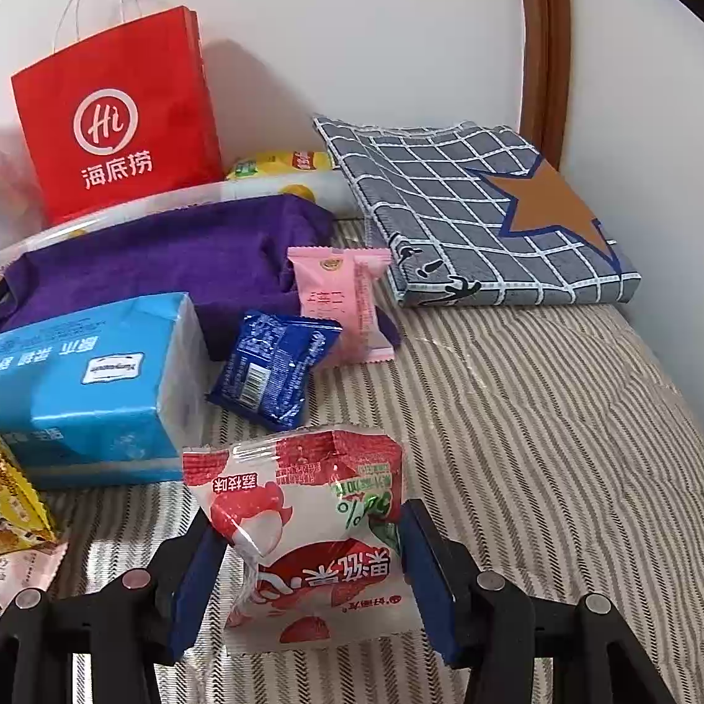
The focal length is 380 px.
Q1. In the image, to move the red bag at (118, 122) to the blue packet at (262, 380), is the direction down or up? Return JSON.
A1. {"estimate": "down"}

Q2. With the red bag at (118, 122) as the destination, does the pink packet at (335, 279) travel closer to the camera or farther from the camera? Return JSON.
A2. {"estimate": "farther"}

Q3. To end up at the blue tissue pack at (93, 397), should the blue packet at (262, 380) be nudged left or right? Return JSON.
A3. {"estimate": "left"}

